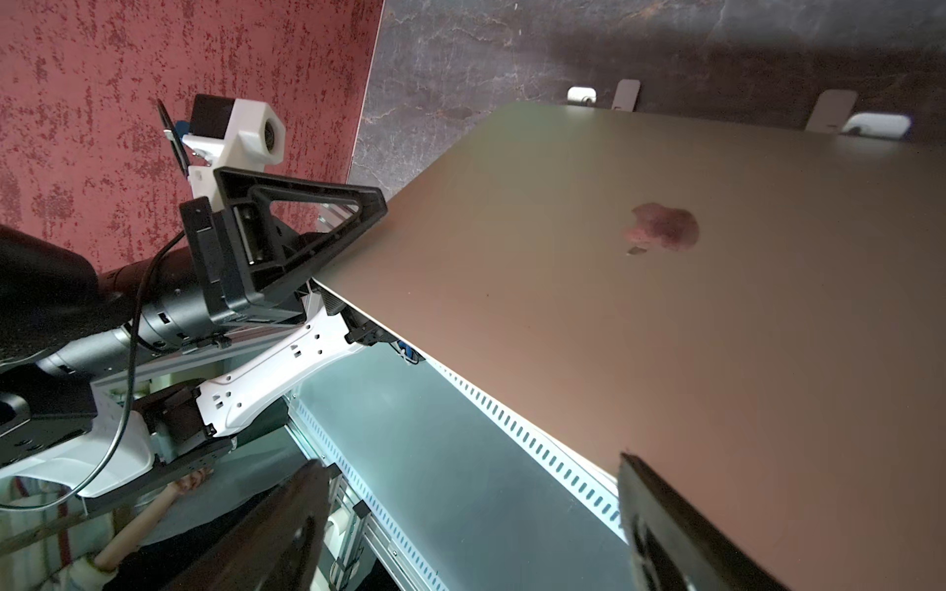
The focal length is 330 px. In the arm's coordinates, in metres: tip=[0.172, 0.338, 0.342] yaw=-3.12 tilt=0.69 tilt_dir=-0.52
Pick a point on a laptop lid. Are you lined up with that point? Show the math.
Laptop lid: pixel (640, 307)
Going straight down, the gripper lands at: (643, 308)
Error right in the picture: about 0.030 m
Error up in the picture: about 0.039 m
Picture right, in the arm's axes = (cos(yaw), sin(yaw)) = (cos(-3.12), sin(-3.12)) = (-1.000, -0.022)
Picture up, in the arm's axes = (-sin(yaw), cos(yaw)) = (0.022, -1.000)
Move = error right * picture right + error up * picture up = 0.030 * (-1.000, -0.022) + 0.039 * (0.022, -1.000) = (-0.029, -0.040) m
Target = tip + move = (0.172, 0.338) + (-0.029, -0.040) = (0.143, 0.298) m
Length of the move = sqrt((-0.029)^2 + (-0.040)^2) = 0.049 m
Lined up (within 0.02 m)? 0.049 >= 0.02, so no
